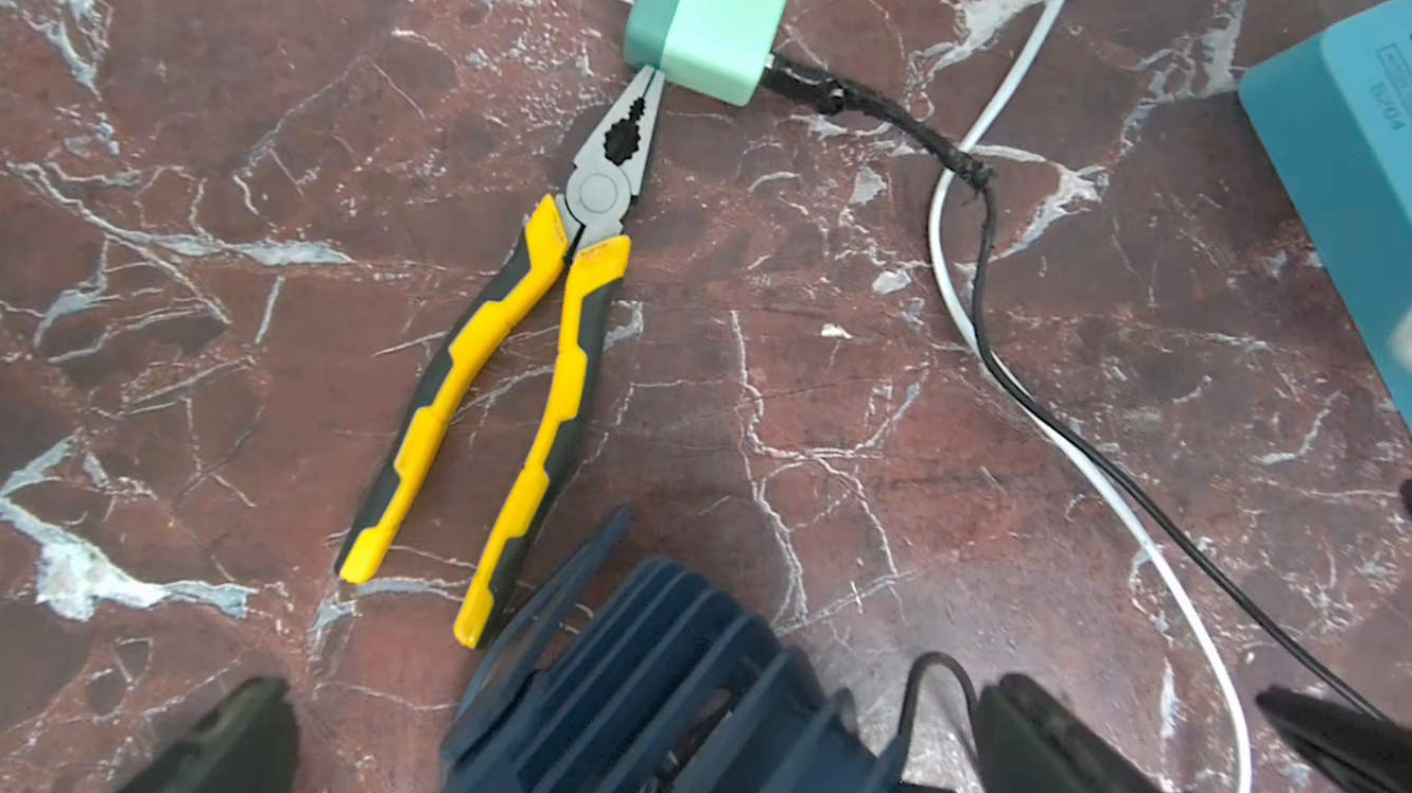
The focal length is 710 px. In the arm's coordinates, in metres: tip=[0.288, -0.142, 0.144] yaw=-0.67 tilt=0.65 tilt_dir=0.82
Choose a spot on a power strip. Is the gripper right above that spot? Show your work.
Power strip: pixel (1395, 138)
Spot straight below the gripper: (609, 555)
Offset right in the picture: about 0.243 m
Offset up in the picture: about 0.118 m
Picture right, in the arm's axes = (cos(yaw), sin(yaw)) = (cos(-0.67), sin(-0.67)) = (0.784, -0.621)
Picture up, in the arm's axes = (-sin(yaw), cos(yaw)) = (0.621, 0.784)
Move = offset right * picture right + offset up * picture up = 0.243 * (0.784, -0.621) + 0.118 * (0.621, 0.784) = (0.264, -0.058) m
Goal = tip + move = (0.288, -0.142) + (0.264, -0.058) = (0.552, -0.200) m
Length of the move = sqrt(0.264^2 + (-0.058)^2) = 0.270 m
Lined up (within 0.02 m)? 0.270 >= 0.02, so no
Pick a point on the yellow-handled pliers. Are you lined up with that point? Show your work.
Yellow-handled pliers: pixel (575, 235)
Spot straight below the gripper: (609, 555)
Offset right in the picture: about -0.011 m
Offset up in the picture: about 0.092 m
Picture right, in the arm's axes = (cos(yaw), sin(yaw)) = (cos(-0.67), sin(-0.67)) = (0.784, -0.621)
Picture up, in the arm's axes = (-sin(yaw), cos(yaw)) = (0.621, 0.784)
Move = offset right * picture right + offset up * picture up = -0.011 * (0.784, -0.621) + 0.092 * (0.621, 0.784) = (0.049, 0.079) m
Goal = tip + move = (0.288, -0.142) + (0.049, 0.079) = (0.337, -0.063) m
Length of the move = sqrt(0.049^2 + 0.079^2) = 0.093 m
Lined up (within 0.02 m)? 0.093 >= 0.02, so no
